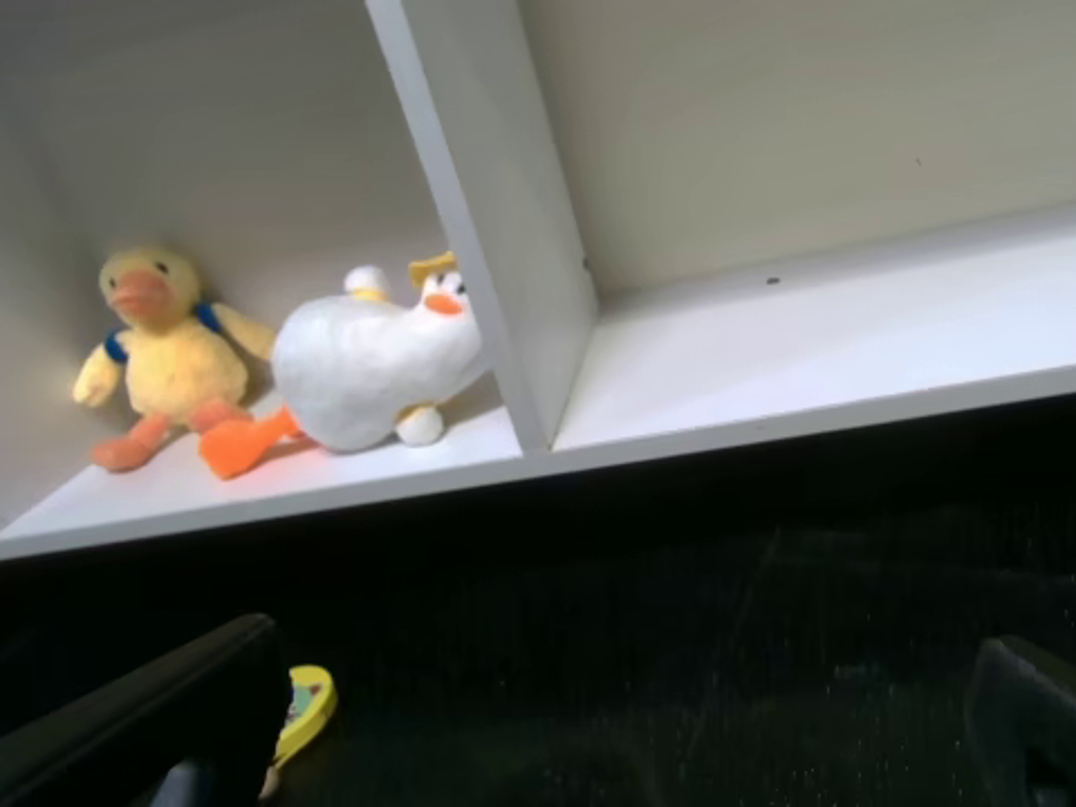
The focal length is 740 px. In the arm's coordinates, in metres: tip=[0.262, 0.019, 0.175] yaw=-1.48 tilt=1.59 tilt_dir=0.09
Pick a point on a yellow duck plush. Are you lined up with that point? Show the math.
Yellow duck plush: pixel (171, 355)
Spot straight below the gripper: below the image
Gap right in the image ≈ -0.296 m
Gap up in the image ≈ 0.317 m
Image right, in the arm's axes = (cos(yaw), sin(yaw)) = (cos(-1.48), sin(-1.48)) = (0.091, -0.996)
Image up, in the arm's axes = (-sin(yaw), cos(yaw)) = (0.996, 0.091)
Move = gap right * image right + gap up * image up = -0.296 * (0.091, -0.996) + 0.317 * (0.996, 0.091) = (0.289, 0.324) m
Goal = tip + move = (0.262, 0.019) + (0.289, 0.324) = (0.551, 0.343) m
Distance to move = sqrt(0.289^2 + 0.324^2) = 0.434 m
Lined up (within 0.02 m)? 0.434 >= 0.02, so no
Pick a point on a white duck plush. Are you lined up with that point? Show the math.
White duck plush: pixel (375, 359)
Spot straight below the gripper: below the image
Gap right in the image ≈ -0.138 m
Gap up in the image ≈ 0.236 m
Image right, in the arm's axes = (cos(yaw), sin(yaw)) = (cos(-1.48), sin(-1.48)) = (0.091, -0.996)
Image up, in the arm's axes = (-sin(yaw), cos(yaw)) = (0.996, 0.091)
Move = gap right * image right + gap up * image up = -0.138 * (0.091, -0.996) + 0.236 * (0.996, 0.091) = (0.222, 0.159) m
Goal = tip + move = (0.262, 0.019) + (0.222, 0.159) = (0.484, 0.178) m
Distance to move = sqrt(0.222^2 + 0.159^2) = 0.273 m
Lined up (within 0.02 m)? 0.273 >= 0.02, so no
